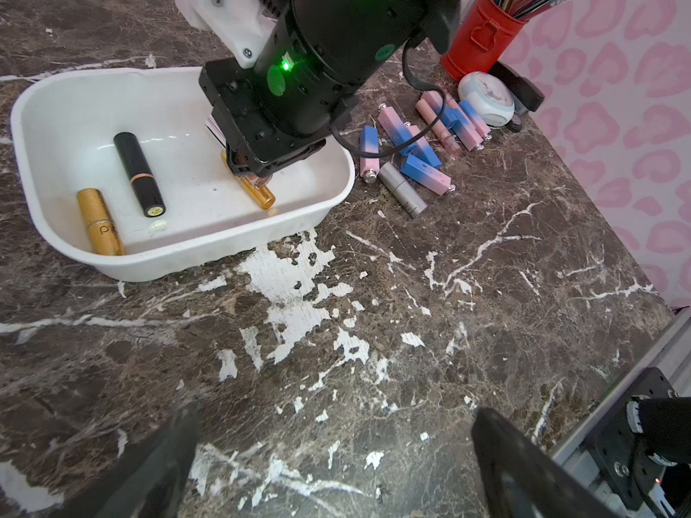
Which is nearer in depth, point x=537, y=263 or point x=513, y=98?
Point x=537, y=263.
